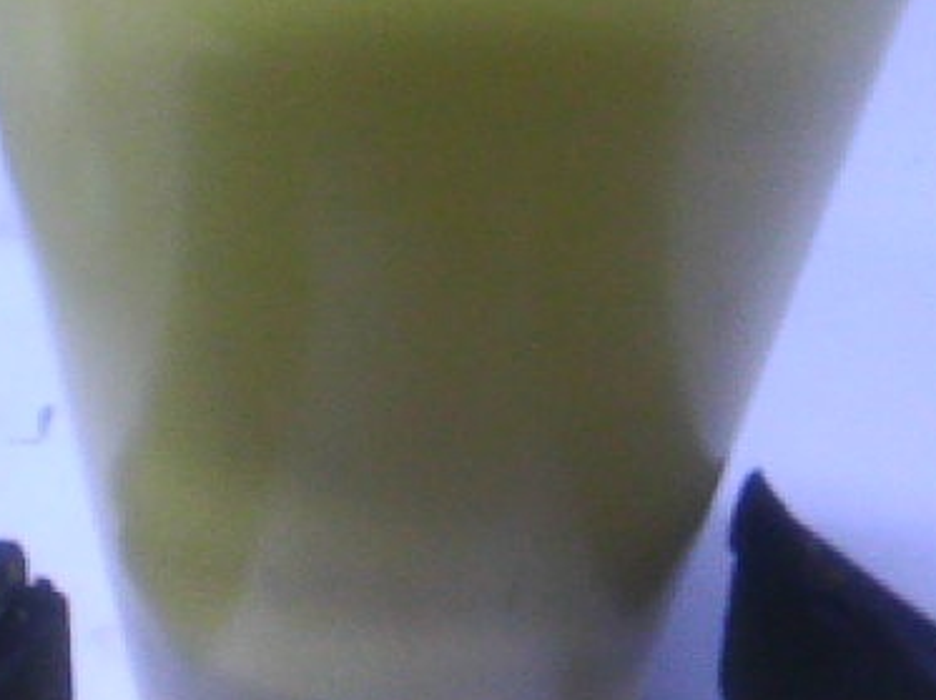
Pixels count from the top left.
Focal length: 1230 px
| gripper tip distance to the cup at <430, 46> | 0.065 m. |
